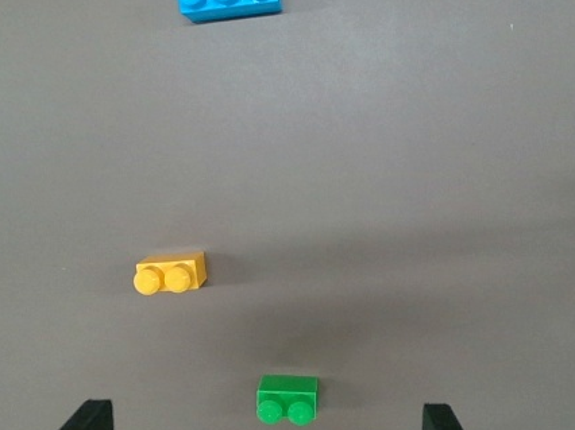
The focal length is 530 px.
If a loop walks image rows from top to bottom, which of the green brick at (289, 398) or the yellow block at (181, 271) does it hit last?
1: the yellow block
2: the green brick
2: the green brick
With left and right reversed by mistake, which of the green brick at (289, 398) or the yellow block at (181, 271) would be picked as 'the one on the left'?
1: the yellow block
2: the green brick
2: the green brick
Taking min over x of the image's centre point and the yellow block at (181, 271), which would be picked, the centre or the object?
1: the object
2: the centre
1: the object
